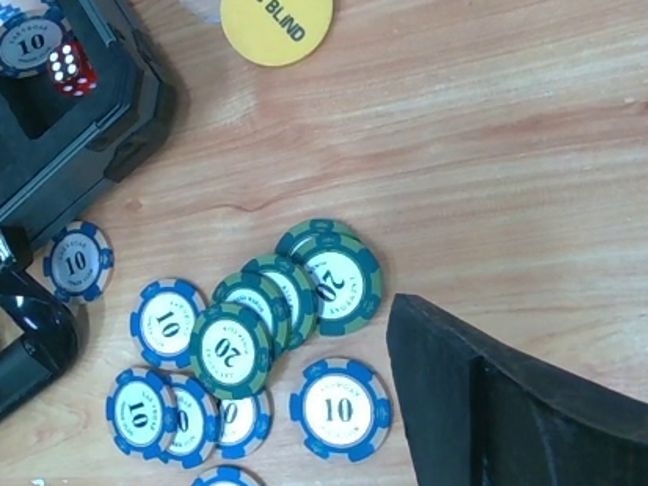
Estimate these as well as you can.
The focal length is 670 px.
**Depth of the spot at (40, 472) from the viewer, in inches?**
12.1

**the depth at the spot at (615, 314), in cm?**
24.6

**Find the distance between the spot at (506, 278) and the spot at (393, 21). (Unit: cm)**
11.0

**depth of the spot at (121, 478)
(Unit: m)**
0.296

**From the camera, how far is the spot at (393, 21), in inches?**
10.8

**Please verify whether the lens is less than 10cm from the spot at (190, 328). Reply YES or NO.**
NO.

